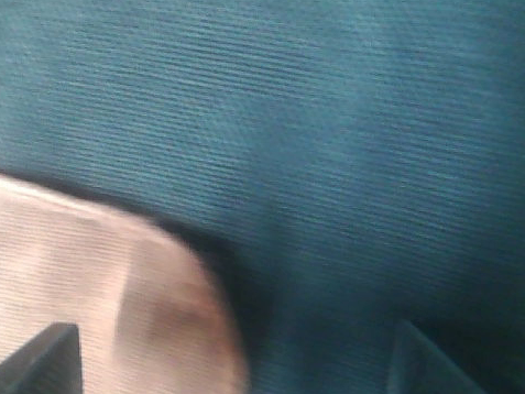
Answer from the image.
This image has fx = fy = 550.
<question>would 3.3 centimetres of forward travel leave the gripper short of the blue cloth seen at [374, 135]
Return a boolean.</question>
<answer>false</answer>
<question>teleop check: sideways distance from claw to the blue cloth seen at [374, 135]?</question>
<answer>Looks like 0.031 metres to the right.</answer>
